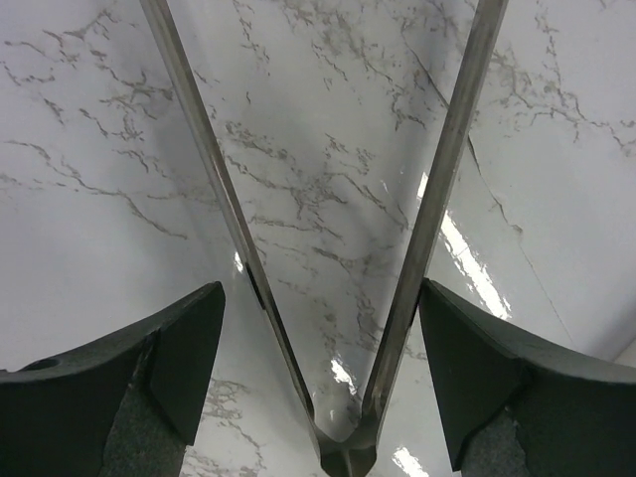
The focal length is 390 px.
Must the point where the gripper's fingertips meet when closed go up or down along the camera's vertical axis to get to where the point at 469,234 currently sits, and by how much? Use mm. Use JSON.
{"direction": "up", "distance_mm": 21}

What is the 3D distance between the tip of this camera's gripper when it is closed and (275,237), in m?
0.026

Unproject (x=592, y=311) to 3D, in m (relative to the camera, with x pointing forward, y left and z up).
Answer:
(0.171, -0.120, -0.032)

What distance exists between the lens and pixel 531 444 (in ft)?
0.229

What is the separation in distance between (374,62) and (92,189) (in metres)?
0.114

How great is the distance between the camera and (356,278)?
0.523 feet

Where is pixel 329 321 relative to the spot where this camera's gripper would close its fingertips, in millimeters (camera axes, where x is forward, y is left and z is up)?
(14, -4, -15)

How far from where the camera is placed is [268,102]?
0.464 ft

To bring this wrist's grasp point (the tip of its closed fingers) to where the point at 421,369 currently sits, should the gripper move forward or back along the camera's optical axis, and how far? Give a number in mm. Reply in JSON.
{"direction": "forward", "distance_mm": 22}

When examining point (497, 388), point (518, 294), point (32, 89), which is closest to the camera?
point (497, 388)

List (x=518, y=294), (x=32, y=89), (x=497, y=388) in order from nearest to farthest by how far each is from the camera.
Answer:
1. (x=497, y=388)
2. (x=32, y=89)
3. (x=518, y=294)

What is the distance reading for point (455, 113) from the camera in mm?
147

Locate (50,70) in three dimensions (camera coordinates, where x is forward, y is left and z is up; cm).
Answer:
(13.4, 9.5, 5.9)

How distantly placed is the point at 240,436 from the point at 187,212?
10.3cm

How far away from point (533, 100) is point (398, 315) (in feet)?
0.325

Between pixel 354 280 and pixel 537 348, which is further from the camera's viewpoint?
pixel 354 280

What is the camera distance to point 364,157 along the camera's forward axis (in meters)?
0.148

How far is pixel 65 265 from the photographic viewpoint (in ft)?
0.491

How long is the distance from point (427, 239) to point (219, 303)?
8.5 centimetres

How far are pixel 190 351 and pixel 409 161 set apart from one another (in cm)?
10.2

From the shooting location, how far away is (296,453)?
177mm

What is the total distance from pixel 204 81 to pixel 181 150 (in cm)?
2.6

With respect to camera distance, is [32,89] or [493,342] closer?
[493,342]

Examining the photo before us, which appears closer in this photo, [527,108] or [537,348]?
[537,348]

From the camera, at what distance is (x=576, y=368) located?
0.068 m

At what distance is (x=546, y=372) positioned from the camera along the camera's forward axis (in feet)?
0.214

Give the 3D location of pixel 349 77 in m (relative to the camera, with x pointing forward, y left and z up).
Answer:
(0.141, -0.009, 0.059)
